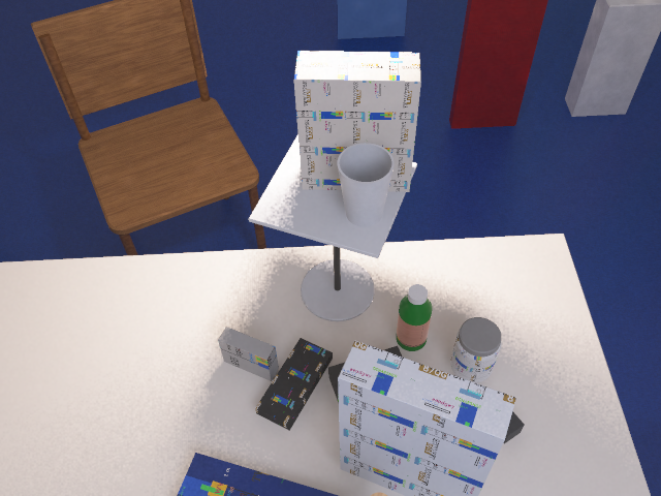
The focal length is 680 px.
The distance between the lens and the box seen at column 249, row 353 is 106.6cm.
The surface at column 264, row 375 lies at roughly 110.6cm from the camera.
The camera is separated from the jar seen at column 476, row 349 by 102.7cm.
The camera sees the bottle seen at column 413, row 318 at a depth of 106.4cm.
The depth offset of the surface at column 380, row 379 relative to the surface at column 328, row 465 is -24.5cm.
